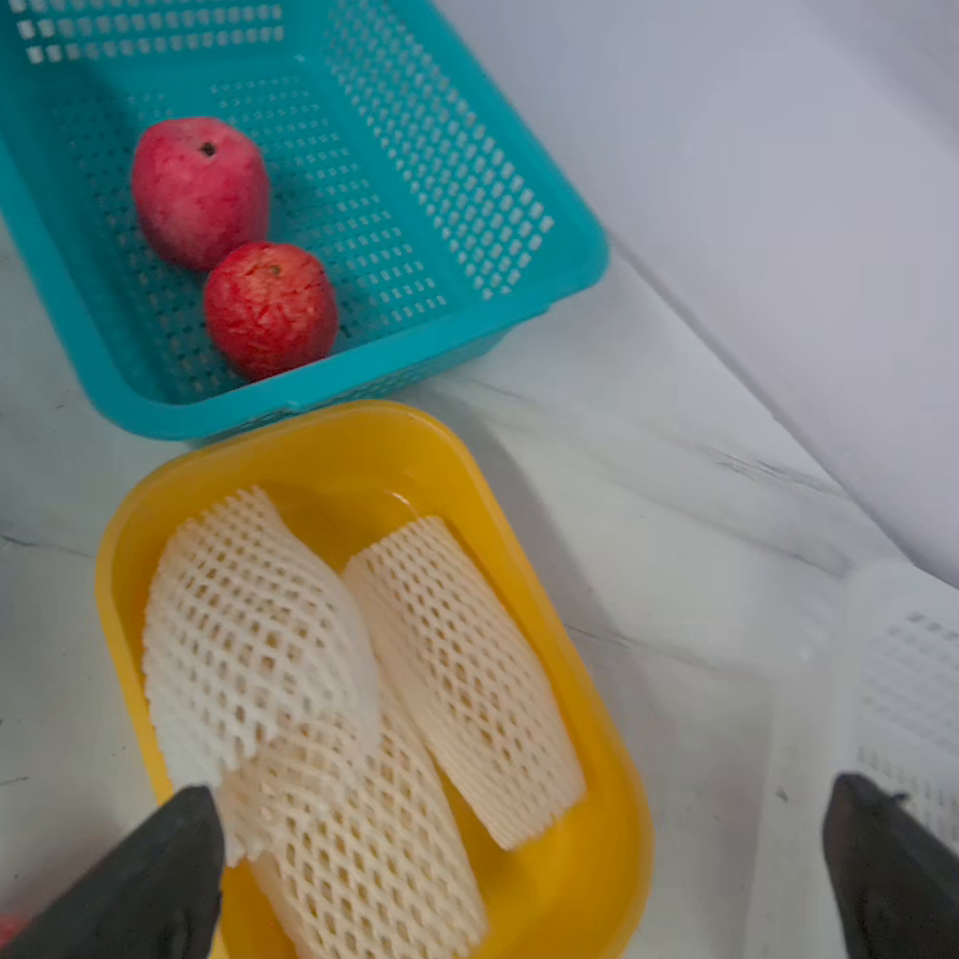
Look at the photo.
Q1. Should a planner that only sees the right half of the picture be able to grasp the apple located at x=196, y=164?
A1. No

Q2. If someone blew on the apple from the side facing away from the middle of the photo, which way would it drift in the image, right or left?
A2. Right

